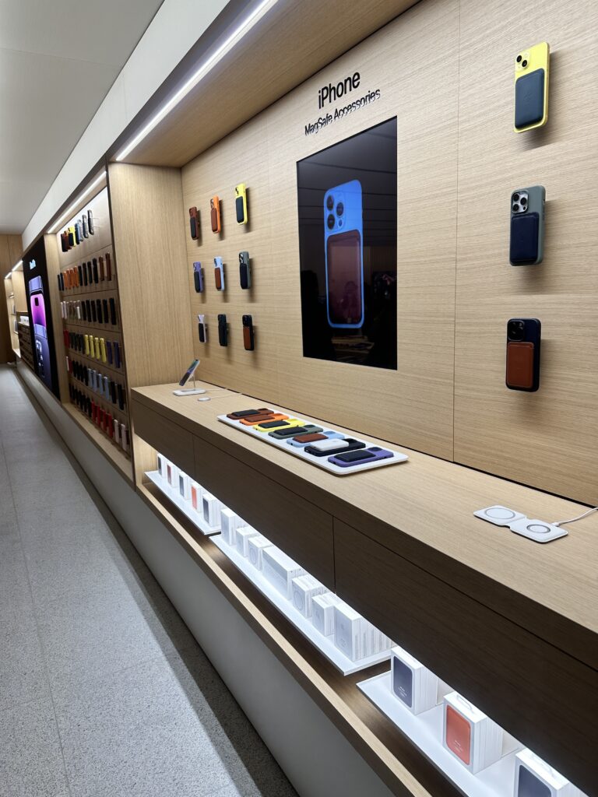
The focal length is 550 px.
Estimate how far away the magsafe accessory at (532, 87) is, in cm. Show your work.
Edge pixels: (532, 47), (532, 130)
True size: about 16.3 cm
Size in pixels = 130 - 47 = 83 px
Distance from the camera = focal length * true size / size in pixels = 550 * 16.3 / 83 = 108.0 cm
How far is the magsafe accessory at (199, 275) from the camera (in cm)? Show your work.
Edge pixels: (197, 261), (199, 294)
True size: about 16.6 cm
Size in pixels = sqrt((199 - 197)^2 + (294 - 261)^2) = 33 px
Distance from the camera = focal length * true size / size in pixels = 550 * 16.6 / 33 = 276.7 cm
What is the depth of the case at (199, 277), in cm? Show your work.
Edge pixels: (196, 261), (199, 293)
True size: about 16.3 cm
Size in pixels = sqrt((199 - 196)^2 + (293 - 261)^2) = 32 px
Distance from the camera = focal length * true size / size in pixels = 550 * 16.3 / 32 = 280.2 cm
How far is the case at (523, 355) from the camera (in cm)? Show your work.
Edge pixels: (524, 318), (522, 391)
True size: about 15.4 cm
Size in pixels = sqrt((524 - 522)^2 + (391 - 318)^2) = 73 px
Distance from the camera = focal length * true size / size in pixels = 550 * 15.4 / 73 = 116.0 cm
